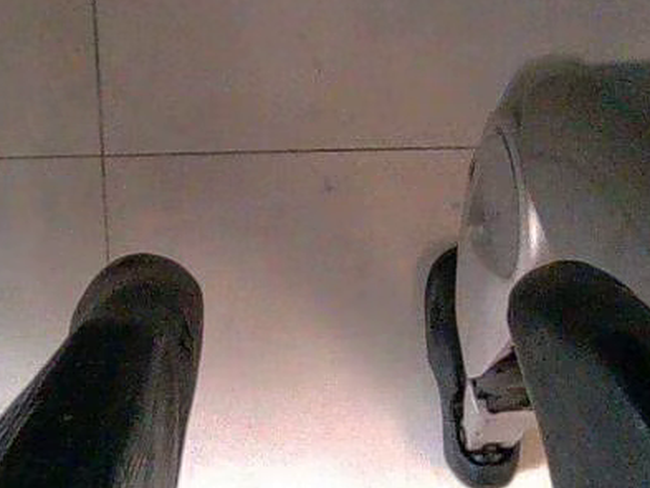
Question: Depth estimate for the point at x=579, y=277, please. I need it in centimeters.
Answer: 10.2 cm

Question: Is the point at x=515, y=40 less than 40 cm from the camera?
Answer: no

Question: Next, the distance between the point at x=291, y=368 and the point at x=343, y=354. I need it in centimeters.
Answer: 4.4 cm

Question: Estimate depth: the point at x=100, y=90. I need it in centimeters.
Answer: 54.8 cm

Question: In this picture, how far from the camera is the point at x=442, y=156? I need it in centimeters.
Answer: 54.3 cm

